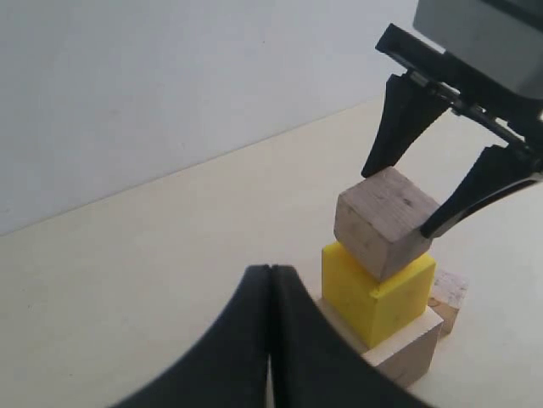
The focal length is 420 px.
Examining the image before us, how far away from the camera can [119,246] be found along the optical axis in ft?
1.834

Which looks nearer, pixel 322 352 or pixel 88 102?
pixel 322 352

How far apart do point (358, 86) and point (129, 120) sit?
1.407 feet

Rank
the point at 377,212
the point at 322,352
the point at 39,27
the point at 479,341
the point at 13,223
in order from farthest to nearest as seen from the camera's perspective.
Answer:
the point at 13,223 > the point at 39,27 > the point at 479,341 > the point at 377,212 > the point at 322,352

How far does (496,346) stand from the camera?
40.8 cm

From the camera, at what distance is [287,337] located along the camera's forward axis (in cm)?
8.0

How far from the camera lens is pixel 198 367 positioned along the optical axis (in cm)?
6.8

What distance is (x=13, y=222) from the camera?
1.961 feet

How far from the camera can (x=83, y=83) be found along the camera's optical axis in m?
0.549

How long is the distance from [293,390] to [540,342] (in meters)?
0.447

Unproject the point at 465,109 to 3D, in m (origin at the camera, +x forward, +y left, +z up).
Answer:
(0.241, -0.112, 0.043)

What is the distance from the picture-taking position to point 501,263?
48.6 cm

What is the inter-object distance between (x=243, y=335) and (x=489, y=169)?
19.5 centimetres

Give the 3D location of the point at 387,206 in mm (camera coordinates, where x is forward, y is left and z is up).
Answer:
(288, -81, -15)

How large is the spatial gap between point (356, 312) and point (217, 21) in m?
0.450

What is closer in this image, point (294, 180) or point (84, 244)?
point (84, 244)

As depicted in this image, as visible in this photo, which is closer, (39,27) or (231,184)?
(39,27)

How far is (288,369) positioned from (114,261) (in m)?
0.514

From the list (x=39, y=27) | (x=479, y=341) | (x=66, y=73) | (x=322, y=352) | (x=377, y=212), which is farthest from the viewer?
(x=66, y=73)

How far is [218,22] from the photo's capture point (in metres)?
0.597

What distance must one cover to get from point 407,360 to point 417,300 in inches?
2.28

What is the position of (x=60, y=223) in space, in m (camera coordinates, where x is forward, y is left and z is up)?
(0.607, 0.302, -0.056)

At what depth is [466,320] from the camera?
43.2 centimetres
